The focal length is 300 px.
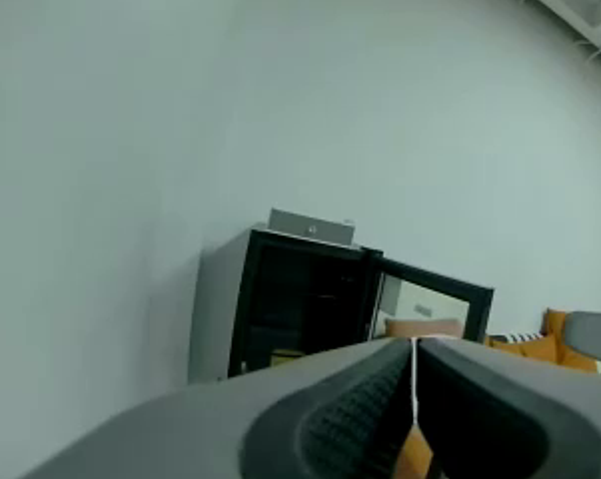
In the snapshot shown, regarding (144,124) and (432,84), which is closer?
(144,124)

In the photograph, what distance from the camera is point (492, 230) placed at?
1.180 metres

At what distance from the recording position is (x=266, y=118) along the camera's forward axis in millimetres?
1039

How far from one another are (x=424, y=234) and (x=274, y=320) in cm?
66.0

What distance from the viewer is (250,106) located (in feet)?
3.370

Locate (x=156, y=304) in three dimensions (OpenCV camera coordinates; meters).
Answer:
(-0.489, 0.223, 1.059)

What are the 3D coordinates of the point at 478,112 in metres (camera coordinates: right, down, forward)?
(0.763, -0.560, 1.087)

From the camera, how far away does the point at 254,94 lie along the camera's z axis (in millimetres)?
1021

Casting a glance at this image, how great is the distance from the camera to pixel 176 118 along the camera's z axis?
856 millimetres

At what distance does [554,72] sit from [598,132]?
1.750 feet

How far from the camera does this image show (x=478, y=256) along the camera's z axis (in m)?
1.191

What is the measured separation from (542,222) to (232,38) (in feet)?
5.366

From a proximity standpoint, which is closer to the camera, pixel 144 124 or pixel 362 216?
pixel 144 124

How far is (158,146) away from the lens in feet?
2.647

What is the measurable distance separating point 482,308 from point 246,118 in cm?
93.6

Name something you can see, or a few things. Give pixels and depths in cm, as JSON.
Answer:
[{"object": "fridge", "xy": [282, 298], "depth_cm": 109.0}]

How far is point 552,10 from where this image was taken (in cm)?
100.7

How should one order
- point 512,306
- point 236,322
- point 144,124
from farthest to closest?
1. point 512,306
2. point 236,322
3. point 144,124
